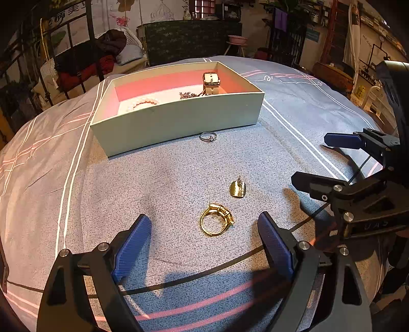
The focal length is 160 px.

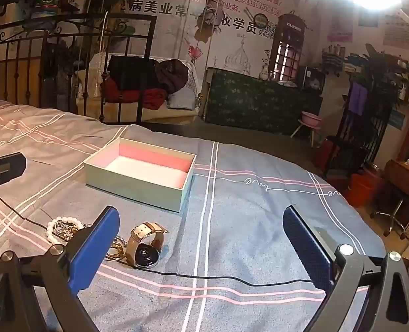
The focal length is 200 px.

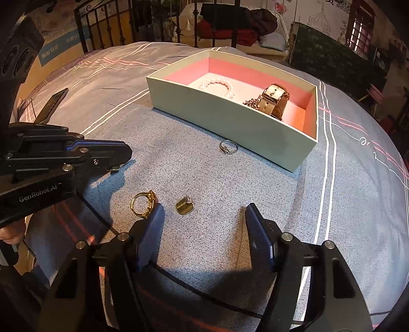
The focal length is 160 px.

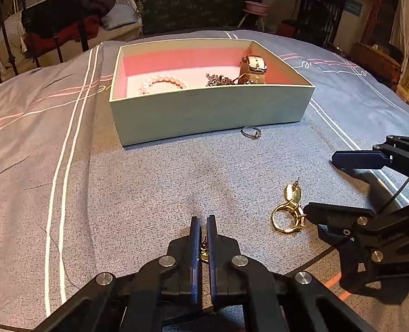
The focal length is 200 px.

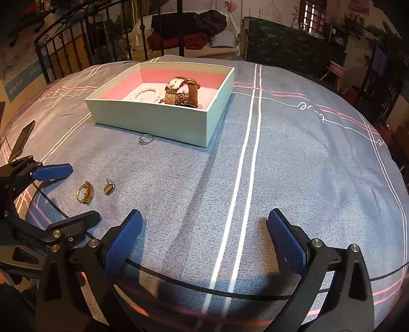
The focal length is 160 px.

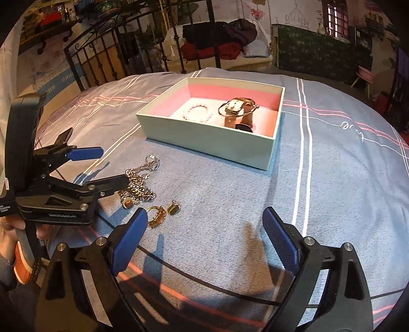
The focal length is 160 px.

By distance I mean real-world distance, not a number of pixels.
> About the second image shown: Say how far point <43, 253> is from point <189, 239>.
219 millimeters
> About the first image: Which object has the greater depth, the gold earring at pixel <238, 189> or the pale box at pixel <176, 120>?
the pale box
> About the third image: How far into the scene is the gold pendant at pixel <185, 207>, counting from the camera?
118 millimeters
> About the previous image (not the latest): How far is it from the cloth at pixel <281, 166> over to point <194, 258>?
127 millimeters
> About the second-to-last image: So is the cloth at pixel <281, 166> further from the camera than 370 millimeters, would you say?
nope
